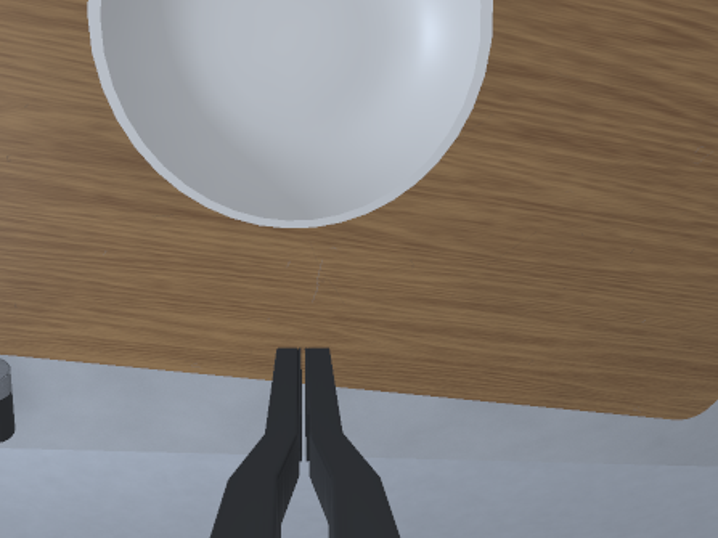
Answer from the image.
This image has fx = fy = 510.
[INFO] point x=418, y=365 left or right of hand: right
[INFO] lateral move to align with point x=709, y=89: 13 cm right
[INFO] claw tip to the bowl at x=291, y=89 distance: 9 cm
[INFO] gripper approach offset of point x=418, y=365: 6 cm
